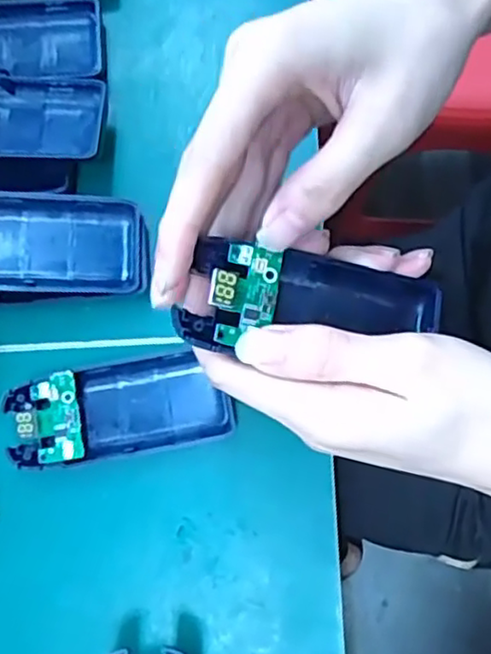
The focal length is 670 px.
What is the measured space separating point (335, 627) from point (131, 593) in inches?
3.80

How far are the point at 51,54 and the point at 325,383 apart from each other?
0.822 ft

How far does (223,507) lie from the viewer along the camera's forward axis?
32.2 centimetres

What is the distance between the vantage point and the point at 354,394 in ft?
0.74

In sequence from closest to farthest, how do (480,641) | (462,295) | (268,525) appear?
(268,525) → (462,295) → (480,641)

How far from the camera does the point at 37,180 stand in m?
0.34

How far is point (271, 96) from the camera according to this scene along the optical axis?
0.22m

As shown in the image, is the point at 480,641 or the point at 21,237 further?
the point at 480,641

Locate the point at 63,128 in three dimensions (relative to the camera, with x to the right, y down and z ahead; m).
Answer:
(-0.090, -0.100, 0.340)

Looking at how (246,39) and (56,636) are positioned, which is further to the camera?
(56,636)

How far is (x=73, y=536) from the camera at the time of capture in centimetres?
32.4

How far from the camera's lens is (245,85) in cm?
21.8

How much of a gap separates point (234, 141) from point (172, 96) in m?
0.16

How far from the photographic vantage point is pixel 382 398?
22.3 cm

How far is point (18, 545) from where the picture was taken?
0.33 meters

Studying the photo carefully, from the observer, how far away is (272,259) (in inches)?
9.53

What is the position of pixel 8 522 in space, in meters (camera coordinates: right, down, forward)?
(-0.110, 0.091, 0.325)

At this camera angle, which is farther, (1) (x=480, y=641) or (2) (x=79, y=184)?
(1) (x=480, y=641)

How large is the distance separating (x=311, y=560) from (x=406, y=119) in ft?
0.68

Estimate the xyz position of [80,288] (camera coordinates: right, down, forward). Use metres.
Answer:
(-0.077, -0.019, 0.322)

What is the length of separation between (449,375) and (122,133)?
0.731 feet

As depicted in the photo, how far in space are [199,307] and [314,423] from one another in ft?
0.20

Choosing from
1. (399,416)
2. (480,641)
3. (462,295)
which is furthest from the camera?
(480,641)
